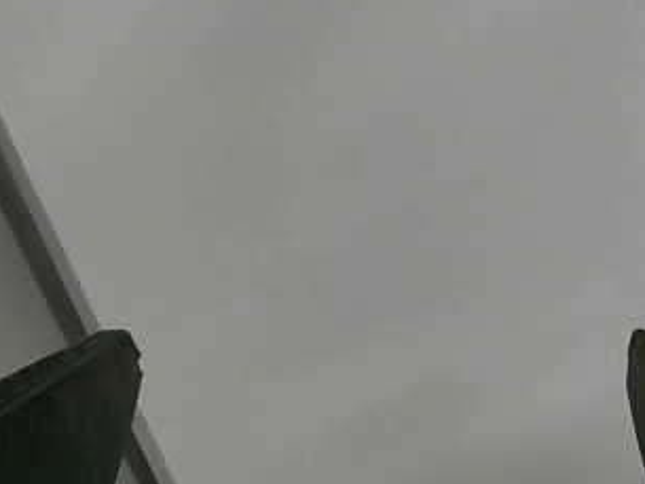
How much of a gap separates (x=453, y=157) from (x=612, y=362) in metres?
0.093

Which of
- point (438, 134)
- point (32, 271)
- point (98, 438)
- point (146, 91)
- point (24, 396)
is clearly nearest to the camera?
point (24, 396)

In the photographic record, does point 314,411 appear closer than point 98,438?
No

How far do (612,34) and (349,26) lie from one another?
0.102 metres

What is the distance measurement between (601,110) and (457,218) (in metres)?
0.065

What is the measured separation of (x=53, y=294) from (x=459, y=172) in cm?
31.0

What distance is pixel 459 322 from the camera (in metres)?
0.307

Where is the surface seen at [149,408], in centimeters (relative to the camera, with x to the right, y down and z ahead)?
(-8.2, 8.0, 40.2)

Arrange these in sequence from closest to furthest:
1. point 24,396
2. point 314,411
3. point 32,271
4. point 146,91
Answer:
point 24,396, point 314,411, point 146,91, point 32,271

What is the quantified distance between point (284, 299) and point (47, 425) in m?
0.232

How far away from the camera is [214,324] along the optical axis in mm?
374

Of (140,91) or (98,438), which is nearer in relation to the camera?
(98,438)

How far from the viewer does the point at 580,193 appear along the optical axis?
10.90 inches

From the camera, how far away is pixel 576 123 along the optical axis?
27.6 cm

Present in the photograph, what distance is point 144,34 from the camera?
1.245ft

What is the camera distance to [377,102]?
1.042 feet

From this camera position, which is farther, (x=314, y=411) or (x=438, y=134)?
(x=314, y=411)

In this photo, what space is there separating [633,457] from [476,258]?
0.089 m

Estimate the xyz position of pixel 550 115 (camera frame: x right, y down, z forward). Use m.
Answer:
(0.079, -0.044, 0.280)

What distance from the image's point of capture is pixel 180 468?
394 mm

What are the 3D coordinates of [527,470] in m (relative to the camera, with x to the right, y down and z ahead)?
(0.076, 0.084, 0.298)

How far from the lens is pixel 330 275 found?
0.337m

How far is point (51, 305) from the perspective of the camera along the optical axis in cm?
52.0
